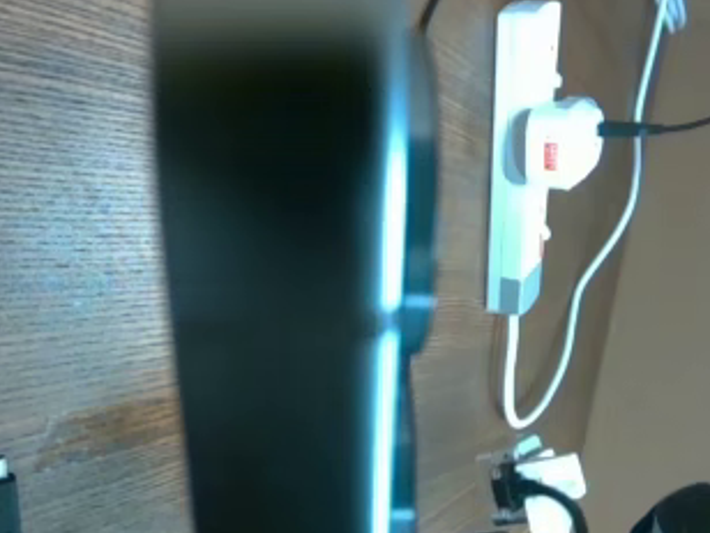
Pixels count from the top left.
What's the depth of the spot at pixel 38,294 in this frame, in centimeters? 20.6 centimeters
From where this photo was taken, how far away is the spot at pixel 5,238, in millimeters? 194 millimeters
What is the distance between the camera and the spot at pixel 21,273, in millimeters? 200 millimeters
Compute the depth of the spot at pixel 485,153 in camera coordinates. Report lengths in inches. 18.8 inches
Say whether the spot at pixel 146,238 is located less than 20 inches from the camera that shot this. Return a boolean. true
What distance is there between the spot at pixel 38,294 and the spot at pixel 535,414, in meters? 0.555 meters
